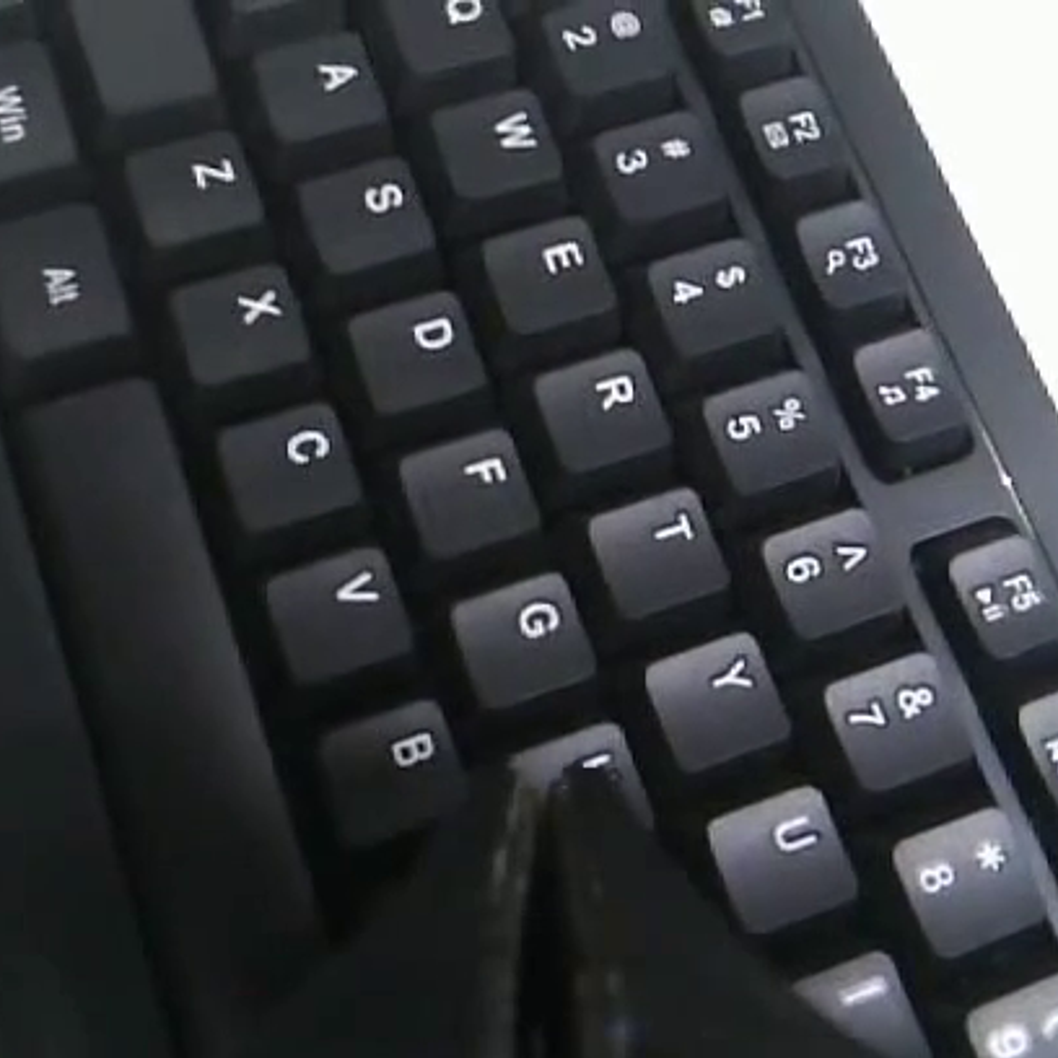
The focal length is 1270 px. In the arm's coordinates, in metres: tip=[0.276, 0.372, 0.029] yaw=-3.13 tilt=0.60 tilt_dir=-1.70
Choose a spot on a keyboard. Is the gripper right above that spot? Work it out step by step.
Keyboard: at (374, 400)
Where the gripper would land: (509, 921)
Error right in the picture: about -0.018 m
Error up in the picture: about 0.061 m
Picture right, in the arm's axes = (cos(yaw), sin(yaw)) = (cos(-3.13), sin(-3.13)) = (-1.000, -0.012)
Picture up, in the arm's axes = (-sin(yaw), cos(yaw)) = (0.012, -1.000)
Move = error right * picture right + error up * picture up = -0.018 * (-1.000, -0.012) + 0.061 * (0.012, -1.000) = (0.019, -0.061) m
Goal = tip + move = (0.276, 0.372) + (0.019, -0.061) = (0.295, 0.311) m
Distance to move = sqrt(0.019^2 + (-0.061)^2) = 0.064 m
Lined up (within 0.02 m)? 0.064 >= 0.02, so no
